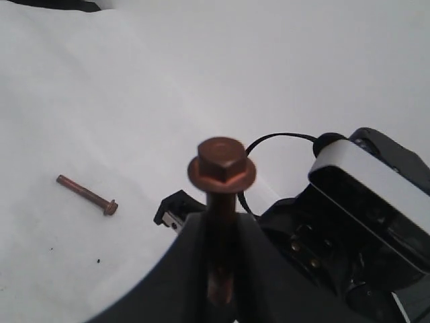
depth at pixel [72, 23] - 598mm
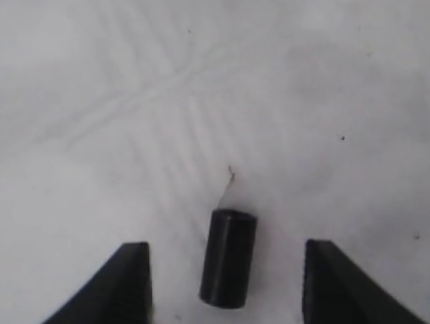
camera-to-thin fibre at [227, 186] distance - 202mm
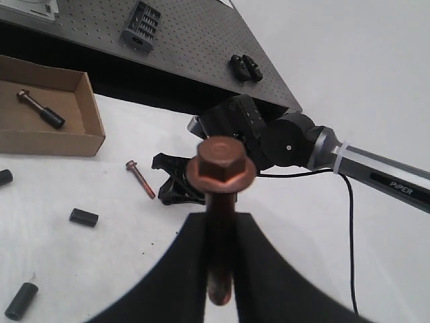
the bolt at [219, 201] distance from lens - 98mm
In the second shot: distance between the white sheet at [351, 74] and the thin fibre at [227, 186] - 69mm
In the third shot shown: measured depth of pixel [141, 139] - 620mm
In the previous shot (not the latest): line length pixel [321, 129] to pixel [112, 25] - 96mm
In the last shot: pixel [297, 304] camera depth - 65mm
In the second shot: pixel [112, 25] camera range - 202mm
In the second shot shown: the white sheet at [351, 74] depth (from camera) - 203mm
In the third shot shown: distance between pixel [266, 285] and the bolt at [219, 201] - 30mm
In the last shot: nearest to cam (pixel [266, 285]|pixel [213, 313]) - pixel [266, 285]
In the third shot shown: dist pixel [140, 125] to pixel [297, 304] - 605mm
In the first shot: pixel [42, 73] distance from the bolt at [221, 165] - 452mm
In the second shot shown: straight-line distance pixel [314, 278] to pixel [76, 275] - 124mm
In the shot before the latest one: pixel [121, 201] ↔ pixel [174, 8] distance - 82mm
